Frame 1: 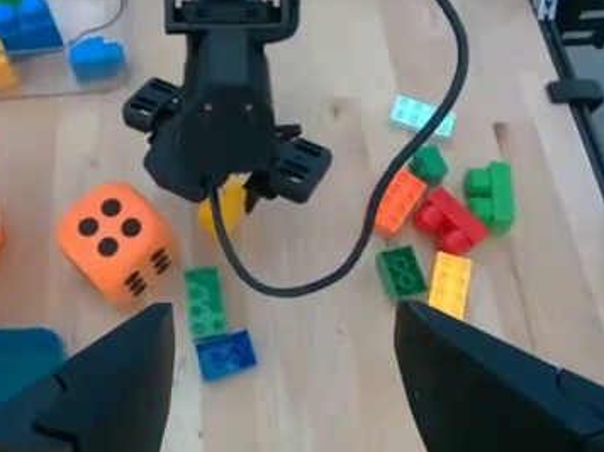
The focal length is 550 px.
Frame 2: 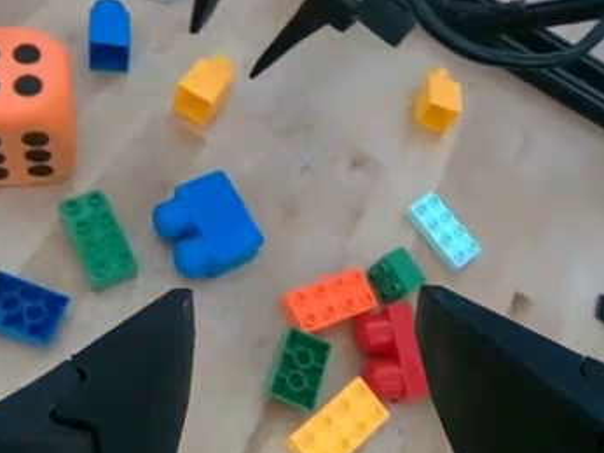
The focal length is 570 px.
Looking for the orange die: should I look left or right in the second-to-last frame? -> left
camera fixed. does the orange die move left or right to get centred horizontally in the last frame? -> right
